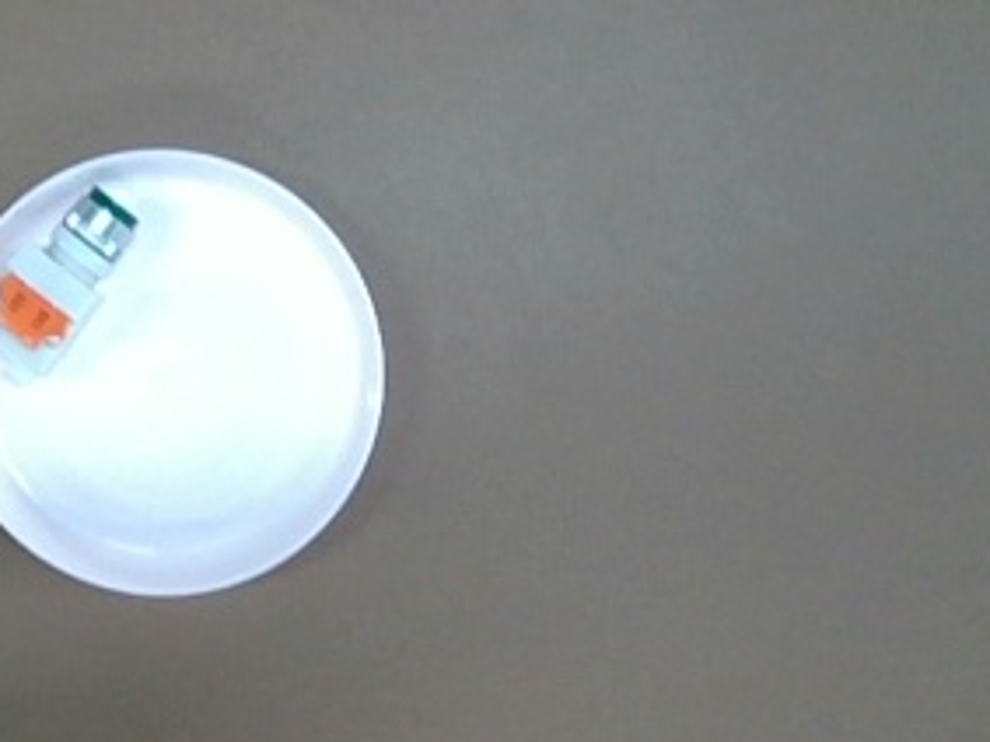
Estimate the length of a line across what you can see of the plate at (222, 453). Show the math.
Actual span ≈ 18.5 cm
Edge pixels: (162, 152), (162, 596)
Span in the image = 596 - 152 = 444 px
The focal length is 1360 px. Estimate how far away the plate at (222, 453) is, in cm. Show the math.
Distance = focal length · actual span / span in the image = 1360 · 18.5 / 444 = 56.7 cm
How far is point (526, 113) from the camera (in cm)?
56.6
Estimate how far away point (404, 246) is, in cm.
57.3
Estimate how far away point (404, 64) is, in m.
0.562
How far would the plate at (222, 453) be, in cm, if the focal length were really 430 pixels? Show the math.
Distance = focal length · actual span / span in the image = 430 · 18.5 / 444 = 17.9 cm
